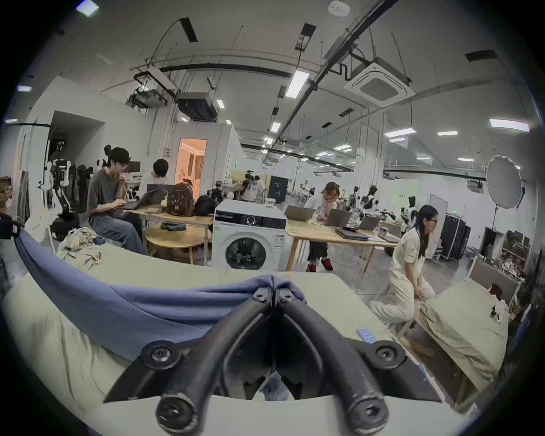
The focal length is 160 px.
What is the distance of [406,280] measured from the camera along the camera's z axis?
1006 mm

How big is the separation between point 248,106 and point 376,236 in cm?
727.1

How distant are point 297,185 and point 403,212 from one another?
5.54 m

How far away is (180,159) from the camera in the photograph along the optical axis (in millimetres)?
5320

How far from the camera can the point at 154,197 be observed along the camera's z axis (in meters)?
1.28

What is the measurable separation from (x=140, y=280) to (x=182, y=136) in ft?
20.22

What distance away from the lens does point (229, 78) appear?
4.25 meters

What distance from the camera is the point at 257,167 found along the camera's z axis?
781.8cm

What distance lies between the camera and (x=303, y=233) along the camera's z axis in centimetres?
132.8

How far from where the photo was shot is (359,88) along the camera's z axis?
2004 mm

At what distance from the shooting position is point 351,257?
9.335 feet

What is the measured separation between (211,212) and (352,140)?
7.47m

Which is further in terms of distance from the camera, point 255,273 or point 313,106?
point 313,106

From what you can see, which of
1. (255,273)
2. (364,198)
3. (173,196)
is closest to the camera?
(255,273)

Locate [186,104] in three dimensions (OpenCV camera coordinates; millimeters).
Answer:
(-2628, -3488, 3710)

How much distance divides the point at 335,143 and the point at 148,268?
346.36 inches

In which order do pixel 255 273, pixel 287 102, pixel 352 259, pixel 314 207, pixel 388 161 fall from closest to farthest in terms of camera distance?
pixel 255 273
pixel 314 207
pixel 352 259
pixel 287 102
pixel 388 161

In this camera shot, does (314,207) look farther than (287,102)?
No

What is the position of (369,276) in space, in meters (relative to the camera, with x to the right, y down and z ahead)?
(1.505, 0.909, 2.109)

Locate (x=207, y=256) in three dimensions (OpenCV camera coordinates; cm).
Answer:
(-64.3, 37.9, 148.0)

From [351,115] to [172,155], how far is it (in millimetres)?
7763

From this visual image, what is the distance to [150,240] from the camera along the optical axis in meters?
1.25

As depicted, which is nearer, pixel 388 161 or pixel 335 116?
pixel 335 116
